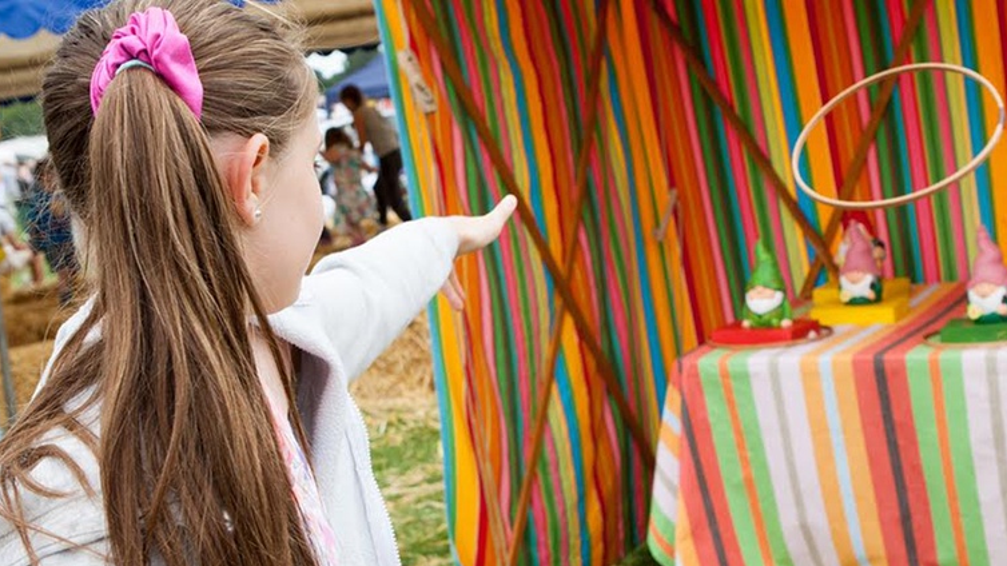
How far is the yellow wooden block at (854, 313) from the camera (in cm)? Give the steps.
Endpoints: (809, 315), (910, 309)
True size ~ 23.7 cm
Apparent size = sqrt((910 - 809)**2 + (315 - 309)**2) = 101 px
Focal length ~ 1330 px
Distance = focal length * true size / apparent size = 1330 * 23.7 / 101 = 312.1 cm
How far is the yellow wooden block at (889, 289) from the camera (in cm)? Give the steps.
Endpoints: (811, 297), (911, 287)
True size ~ 24.8 cm
Apparent size = sqrt((911 - 811)**2 + (297 - 287)**2) = 100 px
Distance = focal length * true size / apparent size = 1330 * 24.8 / 100 = 329.8 cm
